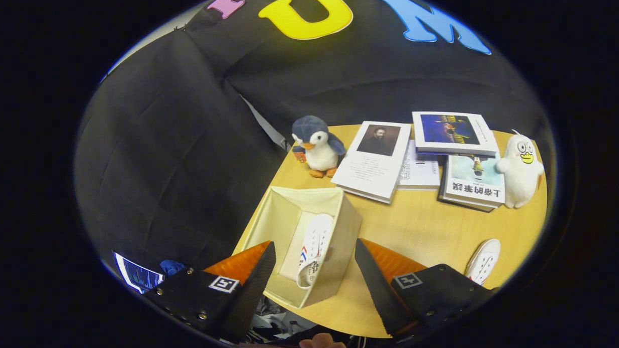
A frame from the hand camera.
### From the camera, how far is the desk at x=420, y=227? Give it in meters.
Approximately 0.308m.

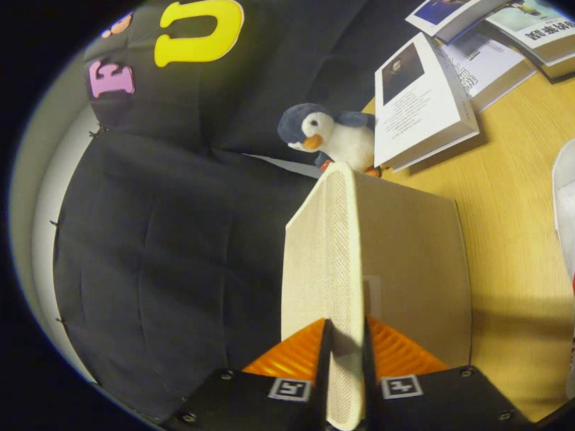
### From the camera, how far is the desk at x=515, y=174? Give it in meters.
Approximately 0.147m.

